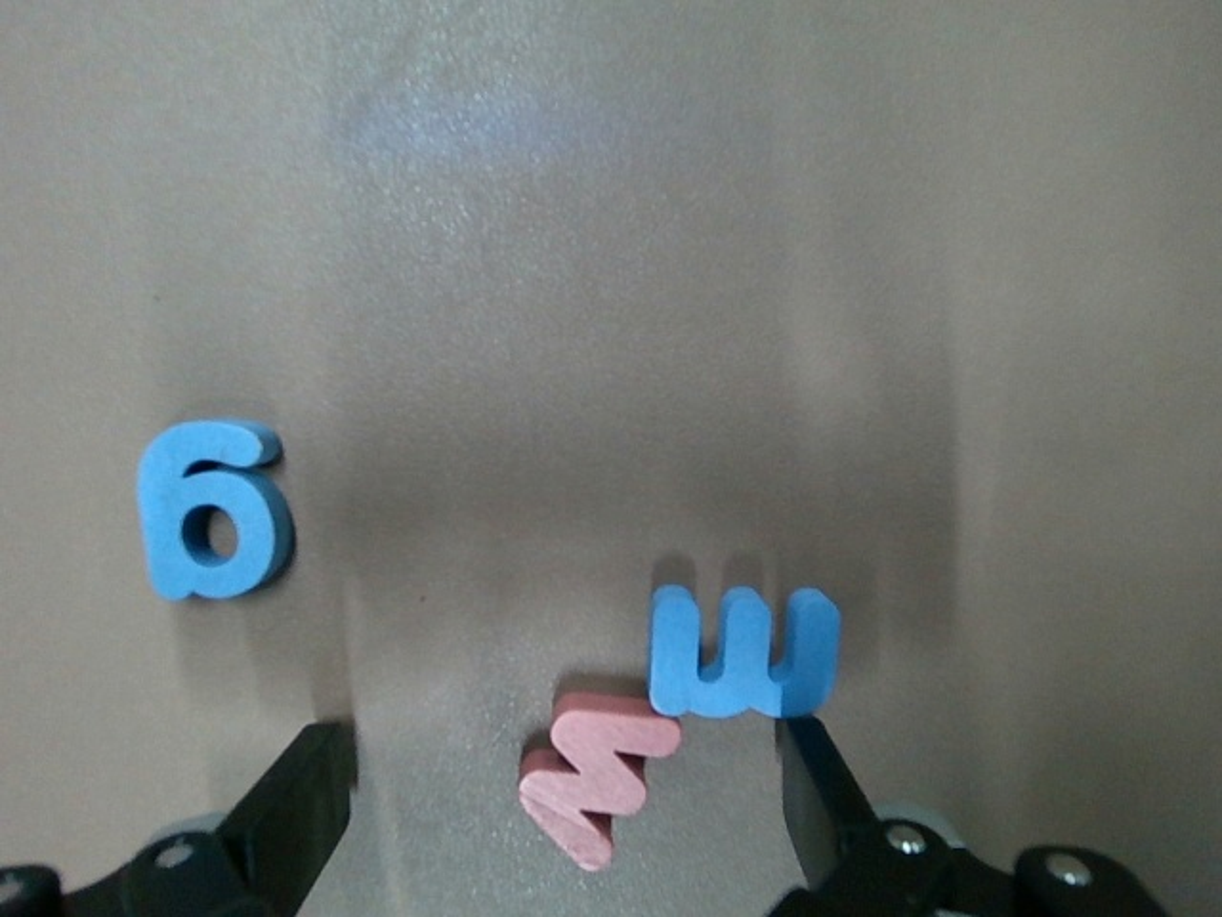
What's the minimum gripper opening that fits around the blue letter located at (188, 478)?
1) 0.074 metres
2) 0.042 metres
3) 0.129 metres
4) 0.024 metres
4
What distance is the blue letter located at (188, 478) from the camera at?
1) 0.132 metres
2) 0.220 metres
1
